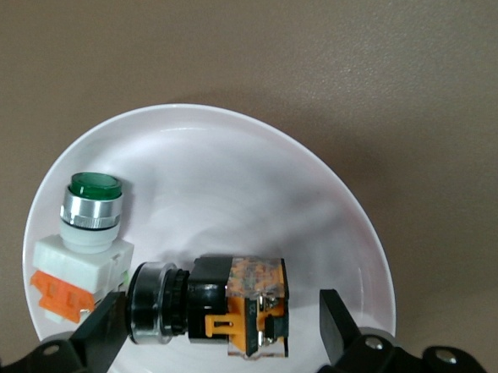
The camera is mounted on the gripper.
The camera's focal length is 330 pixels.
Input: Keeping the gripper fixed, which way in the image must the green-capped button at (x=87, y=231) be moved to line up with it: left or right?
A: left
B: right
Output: B
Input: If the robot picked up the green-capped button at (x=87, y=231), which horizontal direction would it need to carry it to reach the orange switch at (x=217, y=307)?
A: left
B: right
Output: B
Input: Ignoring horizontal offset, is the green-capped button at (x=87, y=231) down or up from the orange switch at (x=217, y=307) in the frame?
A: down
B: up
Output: B
